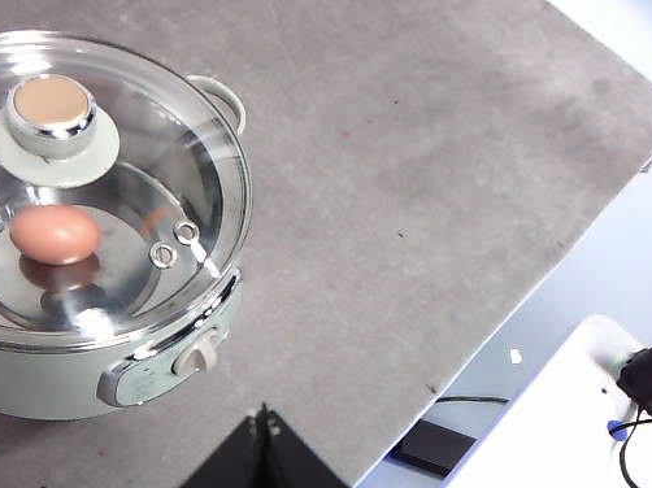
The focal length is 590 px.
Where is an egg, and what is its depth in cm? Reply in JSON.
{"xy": [55, 234], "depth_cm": 35.0}
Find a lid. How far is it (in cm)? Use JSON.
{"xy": [7, 123], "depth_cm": 32.3}
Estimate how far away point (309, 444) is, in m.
0.467
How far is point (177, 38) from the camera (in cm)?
64.1
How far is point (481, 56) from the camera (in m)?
0.753
